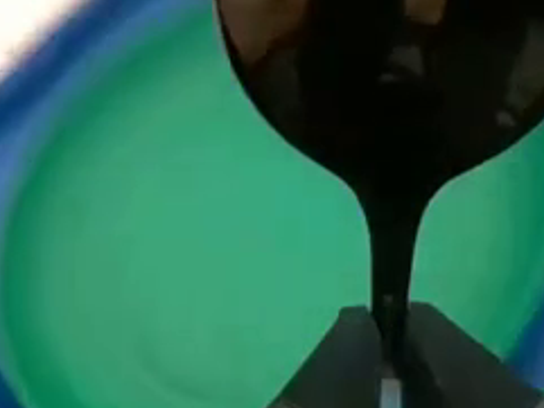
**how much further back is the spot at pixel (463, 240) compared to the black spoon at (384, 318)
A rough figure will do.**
Approx. 197 mm

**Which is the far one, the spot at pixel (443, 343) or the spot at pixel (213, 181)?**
The spot at pixel (213, 181)

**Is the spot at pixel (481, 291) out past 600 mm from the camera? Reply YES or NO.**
NO

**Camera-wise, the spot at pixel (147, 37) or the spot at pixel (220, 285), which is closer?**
The spot at pixel (220, 285)

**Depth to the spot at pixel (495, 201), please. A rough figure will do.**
Approx. 293 mm

